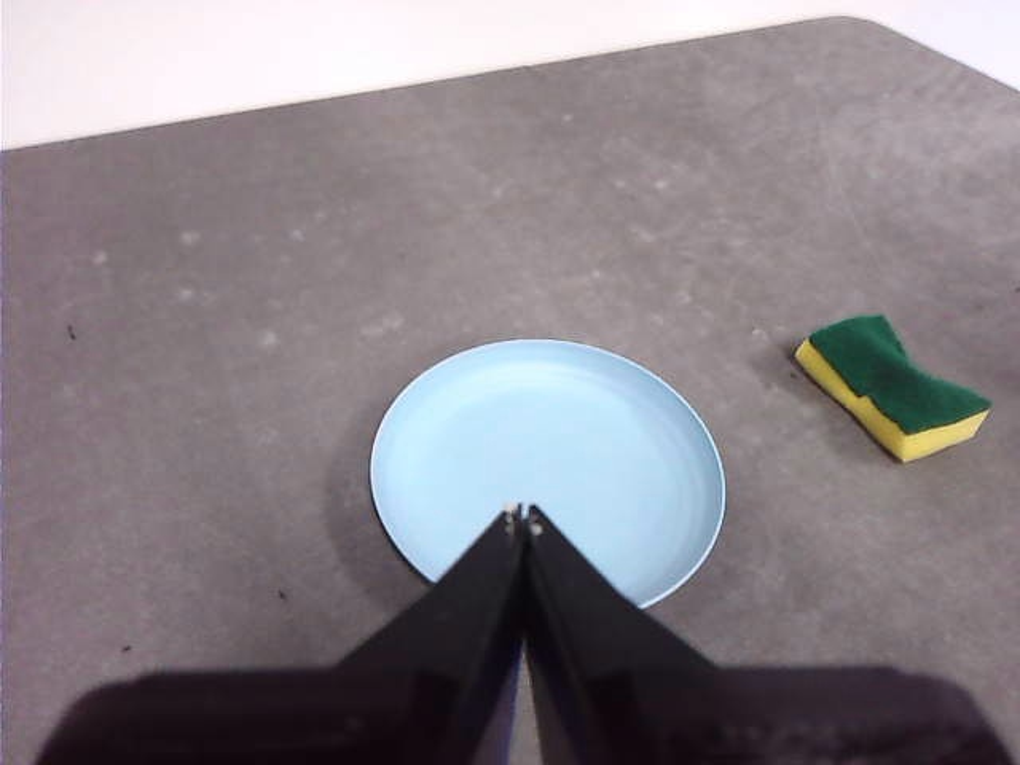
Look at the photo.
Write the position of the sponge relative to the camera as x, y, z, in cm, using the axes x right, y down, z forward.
(24.0, 0.2, 47.5)
